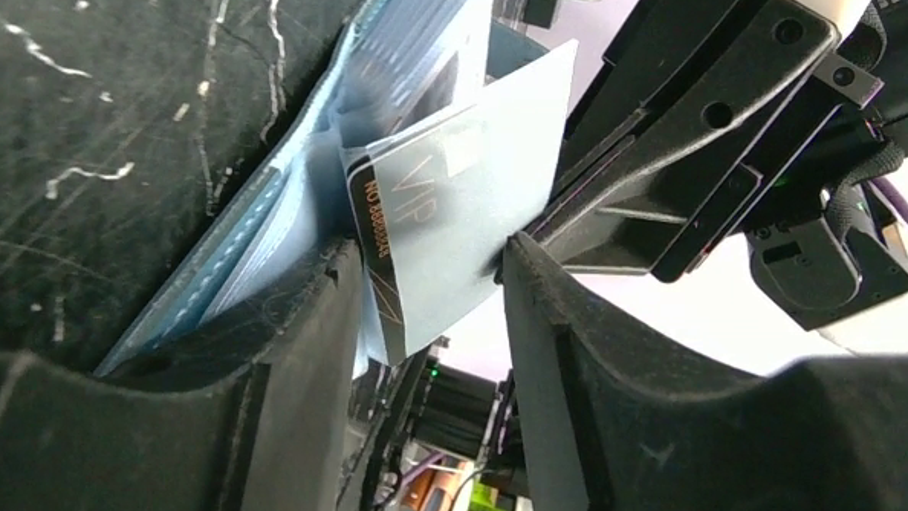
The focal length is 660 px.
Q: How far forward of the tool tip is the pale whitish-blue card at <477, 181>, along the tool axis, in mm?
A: 10 millimetres
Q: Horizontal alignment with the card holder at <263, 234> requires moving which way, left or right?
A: left
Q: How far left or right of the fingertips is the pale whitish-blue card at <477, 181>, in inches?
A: right: 0.4 inches
